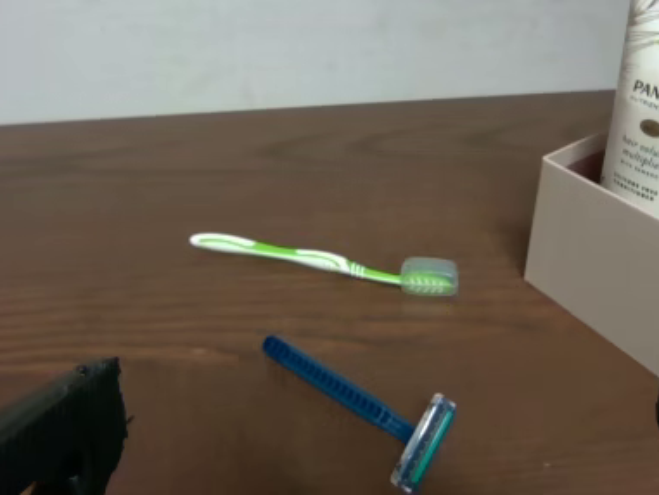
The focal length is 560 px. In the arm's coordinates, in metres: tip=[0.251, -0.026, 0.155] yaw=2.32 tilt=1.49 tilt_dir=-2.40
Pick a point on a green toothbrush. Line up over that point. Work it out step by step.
Green toothbrush: pixel (429, 276)
Where the gripper would land: below the image
Error right in the image ~ 0.034 m
Error up in the image ~ 0.211 m
Image right, in the arm's axes = (cos(yaw), sin(yaw)) = (cos(2.32), sin(2.32)) = (-0.681, 0.732)
Image up, in the arm's axes = (-sin(yaw), cos(yaw)) = (-0.732, -0.681)
Move = error right * image right + error up * image up = 0.034 * (-0.681, 0.732) + 0.211 * (-0.732, -0.681) = (-0.178, -0.119) m
Goal = tip + move = (0.251, -0.026) + (-0.178, -0.119) = (0.073, -0.145) m
Length of the move = sqrt((-0.178)**2 + (-0.119)**2) = 0.214 m
Lined up to begin with (within 0.02 m)? 0.214 >= 0.02, so no
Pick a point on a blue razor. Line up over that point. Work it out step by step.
Blue razor: pixel (421, 437)
Where the gripper would land: below the image
Error right in the image ~ 0.021 m
Error up in the image ~ 0.098 m
Image right, in the arm's axes = (cos(yaw), sin(yaw)) = (cos(2.32), sin(2.32)) = (-0.681, 0.732)
Image up, in the arm's axes = (-sin(yaw), cos(yaw)) = (-0.732, -0.681)
Move = error right * image right + error up * image up = 0.021 * (-0.681, 0.732) + 0.098 * (-0.732, -0.681) = (-0.086, -0.051) m
Goal = tip + move = (0.251, -0.026) + (-0.086, -0.051) = (0.165, -0.077) m
Length of the move = sqrt((-0.086)**2 + (-0.051)**2) = 0.100 m
Lined up to begin with (within 0.02 m)? 0.100 >= 0.02, so no
